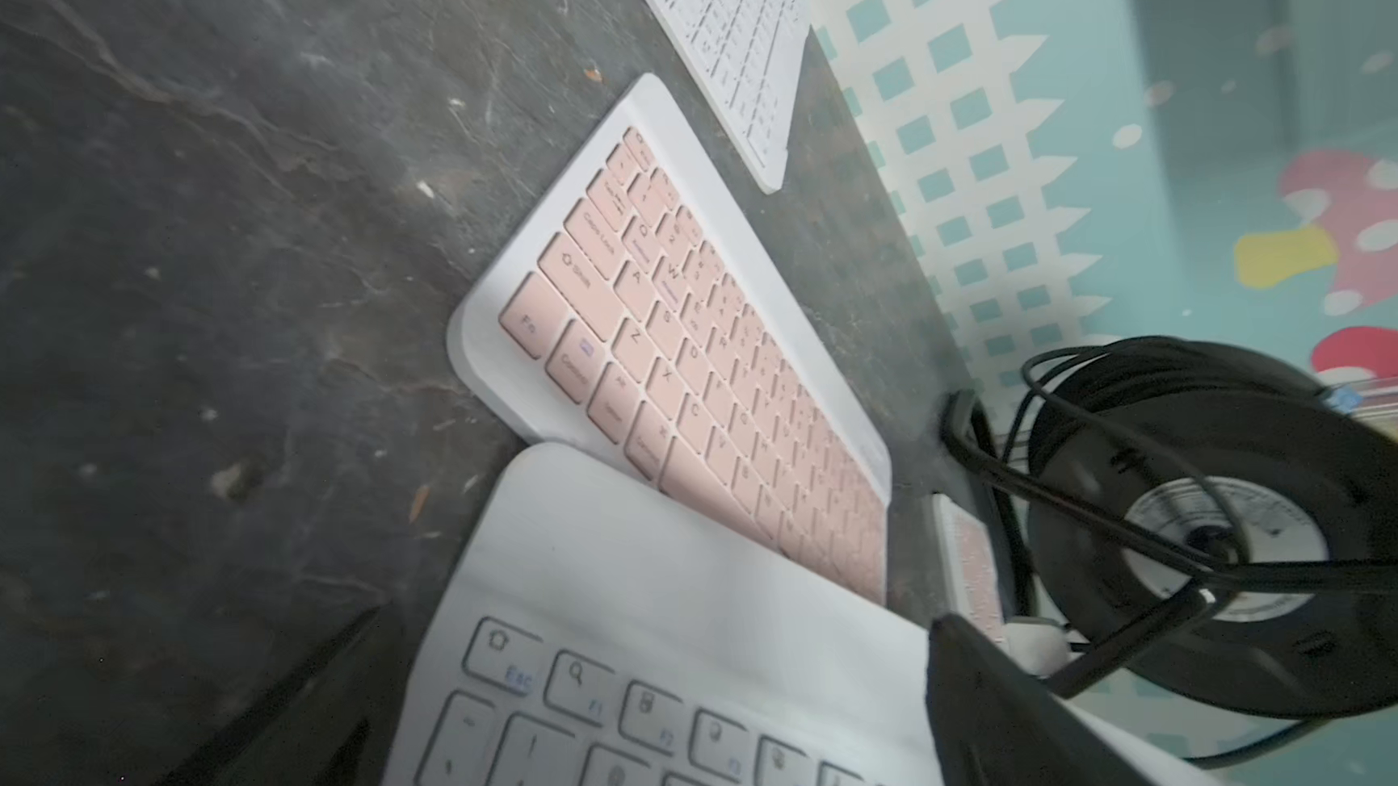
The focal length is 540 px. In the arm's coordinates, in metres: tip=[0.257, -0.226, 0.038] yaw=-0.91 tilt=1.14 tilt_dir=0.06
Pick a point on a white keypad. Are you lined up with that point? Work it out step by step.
White keypad: pixel (504, 659)
Going straight down, the gripper lands at: (536, 630)
Gap right in the image ≈ -0.005 m
Gap up in the image ≈ -0.005 m
Image right, in the arm's axes = (cos(yaw), sin(yaw)) = (cos(-0.91), sin(-0.91)) = (0.614, -0.790)
Image up, in the arm's axes = (-sin(yaw), cos(yaw)) = (0.790, 0.614)
Move = gap right · image right + gap up · image up = -0.005 · (0.614, -0.790) + (-0.005) · (0.790, 0.614) = (-0.007, 0.001) m
New position = tip + move = (0.257, -0.226) + (-0.007, 0.001) = (0.250, -0.225) m
Length of the move = √((-0.007)² + 0.001²) = 0.007 m
Lined up (within 0.02 m)? 0.007 < 0.02, so yes
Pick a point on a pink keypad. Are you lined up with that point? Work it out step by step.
Pink keypad: pixel (644, 333)
Going straight down, the gripper lands at: (536, 630)
Gap right in the image ≈ 0.038 m
Gap up in the image ≈ 0.076 m
Image right, in the arm's axes = (cos(yaw), sin(yaw)) = (cos(-0.91), sin(-0.91)) = (0.614, -0.790)
Image up, in the arm's axes = (-sin(yaw), cos(yaw)) = (0.790, 0.614)
Move = gap right · image right + gap up · image up = 0.038 · (0.614, -0.790) + 0.076 · (0.790, 0.614) = (0.083, 0.017) m
New position = tip + move = (0.257, -0.226) + (0.083, 0.017) = (0.340, -0.209) m
Length of the move = √(0.083² + 0.017²) = 0.085 m
Lined up (within 0.02 m)? 0.085 ≥ 0.02, so no
